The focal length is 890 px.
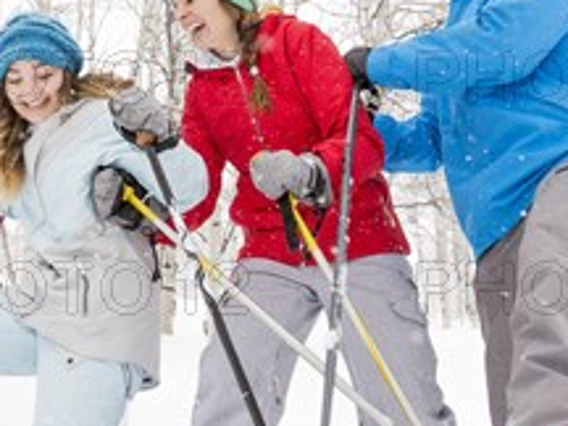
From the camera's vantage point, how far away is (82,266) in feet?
9.80

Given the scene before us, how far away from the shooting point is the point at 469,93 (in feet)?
9.47

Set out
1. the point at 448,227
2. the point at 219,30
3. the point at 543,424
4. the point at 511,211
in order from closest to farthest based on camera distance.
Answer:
the point at 543,424 < the point at 511,211 < the point at 219,30 < the point at 448,227

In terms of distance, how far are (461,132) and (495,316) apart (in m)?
0.60

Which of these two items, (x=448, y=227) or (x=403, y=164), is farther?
(x=448, y=227)

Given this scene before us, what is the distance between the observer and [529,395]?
235 centimetres

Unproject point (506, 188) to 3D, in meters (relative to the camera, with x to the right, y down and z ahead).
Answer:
(0.64, -0.08, 2.73)

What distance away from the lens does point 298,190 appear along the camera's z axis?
2758 mm

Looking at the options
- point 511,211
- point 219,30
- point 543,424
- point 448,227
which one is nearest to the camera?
point 543,424

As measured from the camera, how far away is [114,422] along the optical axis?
2.95 m

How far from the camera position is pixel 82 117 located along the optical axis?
10.4 feet

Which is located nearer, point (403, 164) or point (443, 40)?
point (443, 40)

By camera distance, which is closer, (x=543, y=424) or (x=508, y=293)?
(x=543, y=424)

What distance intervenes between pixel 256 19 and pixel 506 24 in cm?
111

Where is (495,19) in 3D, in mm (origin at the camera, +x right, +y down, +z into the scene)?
(586, -550, 2595)

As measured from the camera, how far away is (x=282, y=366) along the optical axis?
3.24 m

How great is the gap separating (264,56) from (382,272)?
0.91 metres

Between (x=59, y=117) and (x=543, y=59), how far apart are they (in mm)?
1639

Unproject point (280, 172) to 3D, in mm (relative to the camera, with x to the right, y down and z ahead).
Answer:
(-19, -127, 2729)

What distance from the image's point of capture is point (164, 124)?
2.84 meters

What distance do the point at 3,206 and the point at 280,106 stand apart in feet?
3.61

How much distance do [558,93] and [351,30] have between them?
1142 cm

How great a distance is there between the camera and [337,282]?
2791mm
